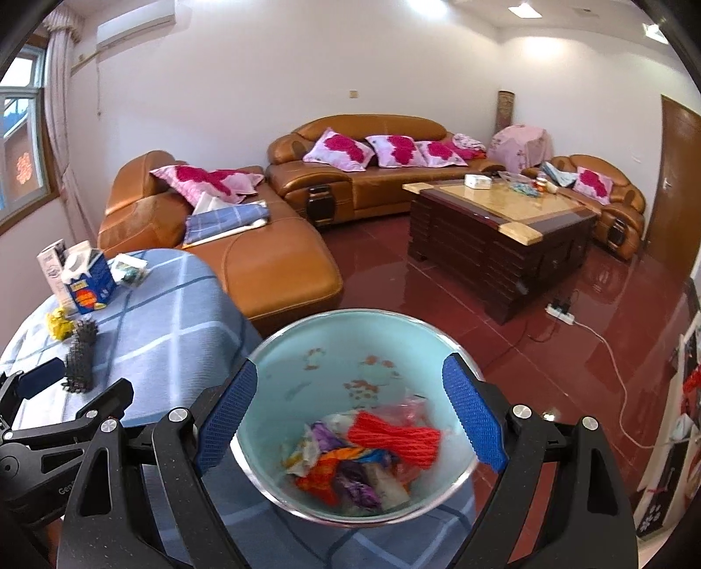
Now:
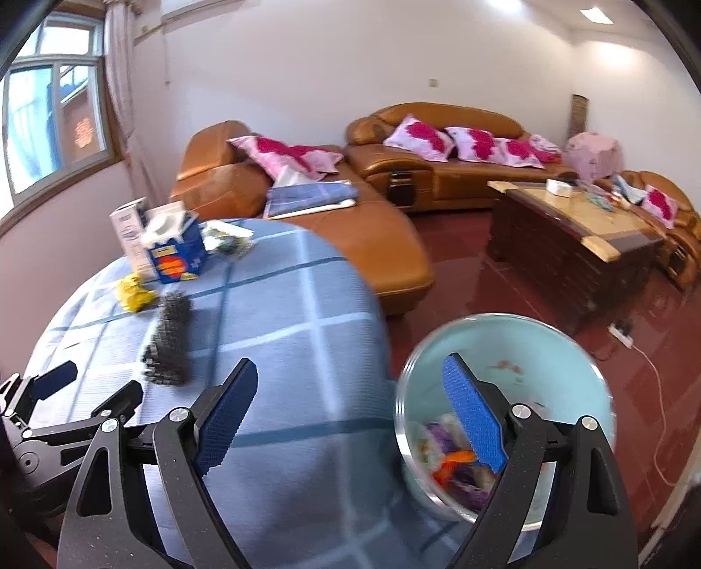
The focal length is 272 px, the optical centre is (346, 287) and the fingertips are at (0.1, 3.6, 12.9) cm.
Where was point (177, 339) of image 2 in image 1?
[83, 356]
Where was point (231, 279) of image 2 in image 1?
[128, 304]
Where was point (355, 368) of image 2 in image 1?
[196, 367]
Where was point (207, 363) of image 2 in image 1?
[104, 373]
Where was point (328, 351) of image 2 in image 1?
[179, 355]
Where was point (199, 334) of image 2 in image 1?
[101, 352]
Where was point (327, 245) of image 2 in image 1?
[202, 267]
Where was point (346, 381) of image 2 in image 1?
[187, 377]
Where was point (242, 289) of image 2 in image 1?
[134, 312]
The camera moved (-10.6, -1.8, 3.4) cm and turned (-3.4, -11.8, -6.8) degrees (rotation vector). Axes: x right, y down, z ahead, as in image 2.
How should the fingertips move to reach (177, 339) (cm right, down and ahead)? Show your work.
In image 1: (83, 356)
Lens distortion: too large to triangulate
Depth ≈ 22.7 cm
Right of the camera ≈ -16.7 cm
Down from the camera ≈ 5.2 cm
Offset = (right, down, depth) - fingertips = (-16.7, 5.2, 22.7) - (0.1, 3.6, 12.9) = (-16.8, 1.6, 9.8) cm
Would closing now pinch that exact spot? no
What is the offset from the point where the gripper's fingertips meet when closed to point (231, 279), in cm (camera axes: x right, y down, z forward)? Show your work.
In image 1: (128, 304)
Lens distortion: too large to triangulate
Depth ≈ 33.6 cm
Right of the camera ≈ -15.1 cm
Down from the camera ≈ -1.0 cm
Offset = (right, down, depth) - fingertips = (-15.1, -1.0, 33.6) - (0.1, 3.6, 12.9) = (-15.2, -4.6, 20.7) cm
Would closing now pinch that exact spot? no
